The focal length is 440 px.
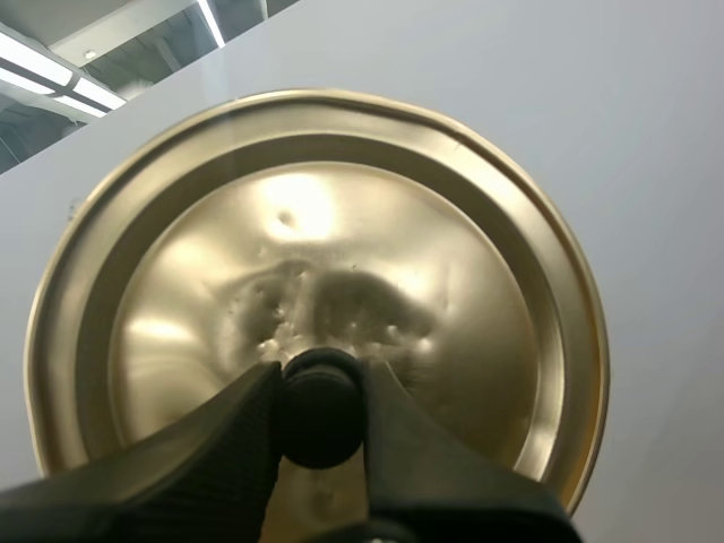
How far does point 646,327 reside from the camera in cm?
42.2

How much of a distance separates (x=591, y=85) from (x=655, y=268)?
0.598 feet

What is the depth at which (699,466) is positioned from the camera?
46.7 cm

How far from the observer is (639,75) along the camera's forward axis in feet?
1.304

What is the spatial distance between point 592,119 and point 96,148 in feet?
1.461

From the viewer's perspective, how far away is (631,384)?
0.432 metres

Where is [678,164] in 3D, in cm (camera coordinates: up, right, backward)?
(9.8, 28.6, -40.4)

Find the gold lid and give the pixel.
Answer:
(339, 238)

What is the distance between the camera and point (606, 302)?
420 millimetres

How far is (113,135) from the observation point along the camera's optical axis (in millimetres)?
386

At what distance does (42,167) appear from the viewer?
1.262ft

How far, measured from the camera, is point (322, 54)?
38.8 centimetres

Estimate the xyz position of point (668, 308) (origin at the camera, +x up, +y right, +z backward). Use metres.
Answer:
(-0.037, 0.289, -0.423)

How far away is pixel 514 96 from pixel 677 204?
0.608 ft

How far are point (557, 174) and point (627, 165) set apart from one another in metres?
0.068
